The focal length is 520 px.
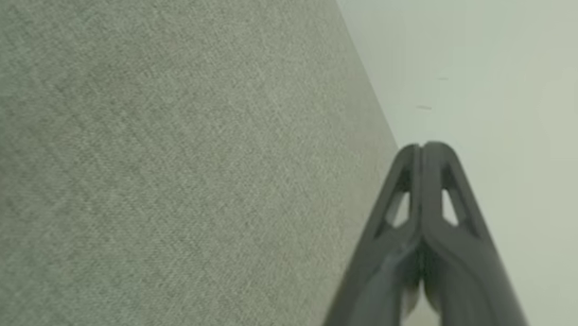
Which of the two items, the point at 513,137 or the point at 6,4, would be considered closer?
the point at 6,4

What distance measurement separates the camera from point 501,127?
62.3cm

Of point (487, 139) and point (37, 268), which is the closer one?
point (37, 268)

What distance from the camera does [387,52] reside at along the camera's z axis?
61.0 centimetres

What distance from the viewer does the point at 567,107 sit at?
58.2 centimetres

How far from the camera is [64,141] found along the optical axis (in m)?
0.181

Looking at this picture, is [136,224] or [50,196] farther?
[136,224]

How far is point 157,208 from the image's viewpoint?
0.206 meters

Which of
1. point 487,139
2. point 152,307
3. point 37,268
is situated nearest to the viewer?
point 37,268

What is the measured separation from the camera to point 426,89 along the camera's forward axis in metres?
0.622

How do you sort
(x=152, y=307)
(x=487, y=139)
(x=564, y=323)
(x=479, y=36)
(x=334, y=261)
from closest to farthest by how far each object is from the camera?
1. (x=152, y=307)
2. (x=334, y=261)
3. (x=479, y=36)
4. (x=487, y=139)
5. (x=564, y=323)

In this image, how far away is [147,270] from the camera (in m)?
0.198

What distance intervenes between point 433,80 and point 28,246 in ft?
1.731

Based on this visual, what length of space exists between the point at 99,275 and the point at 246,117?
0.357 ft

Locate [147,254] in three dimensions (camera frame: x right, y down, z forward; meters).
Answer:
(-0.048, 0.032, 0.199)

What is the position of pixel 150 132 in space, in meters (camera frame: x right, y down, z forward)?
(-0.050, -0.012, 0.210)

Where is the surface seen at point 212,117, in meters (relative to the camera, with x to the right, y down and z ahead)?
(-0.032, -0.021, 0.242)

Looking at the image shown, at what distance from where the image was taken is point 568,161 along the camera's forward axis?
621 millimetres

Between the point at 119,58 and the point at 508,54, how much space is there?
0.493 meters

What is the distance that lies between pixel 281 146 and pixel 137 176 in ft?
0.329

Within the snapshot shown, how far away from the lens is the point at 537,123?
0.606 metres

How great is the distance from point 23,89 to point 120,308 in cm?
7.5

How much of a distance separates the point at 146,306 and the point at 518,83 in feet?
1.735
